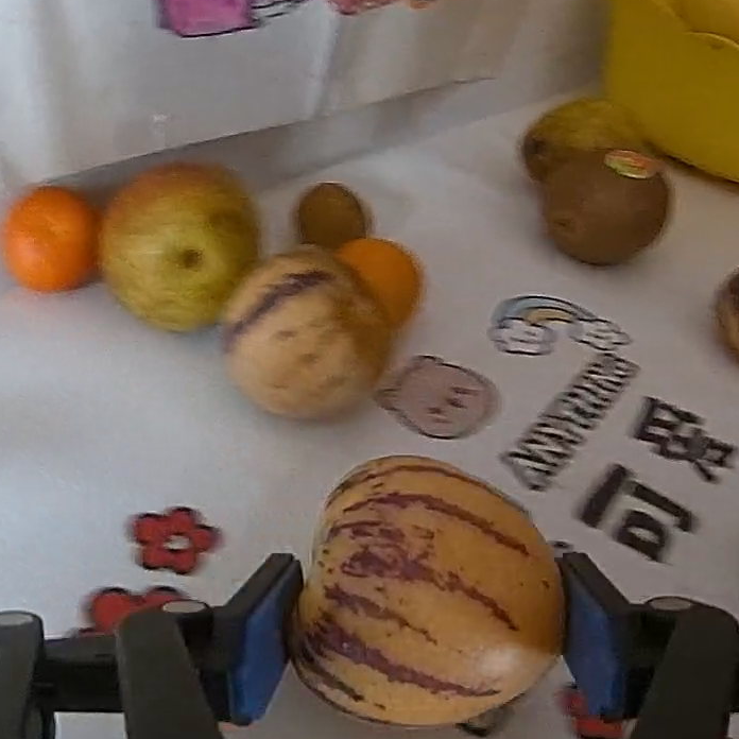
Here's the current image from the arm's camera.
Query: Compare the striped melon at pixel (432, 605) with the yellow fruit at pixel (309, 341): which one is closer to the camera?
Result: The striped melon.
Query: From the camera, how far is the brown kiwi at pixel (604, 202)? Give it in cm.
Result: 31.7 cm.
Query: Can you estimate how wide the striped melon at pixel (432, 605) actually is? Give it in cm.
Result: 4.4 cm.
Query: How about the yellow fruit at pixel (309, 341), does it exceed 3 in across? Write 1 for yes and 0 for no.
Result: 0
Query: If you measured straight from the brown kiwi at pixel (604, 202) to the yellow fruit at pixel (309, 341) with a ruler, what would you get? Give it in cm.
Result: 17.2 cm.
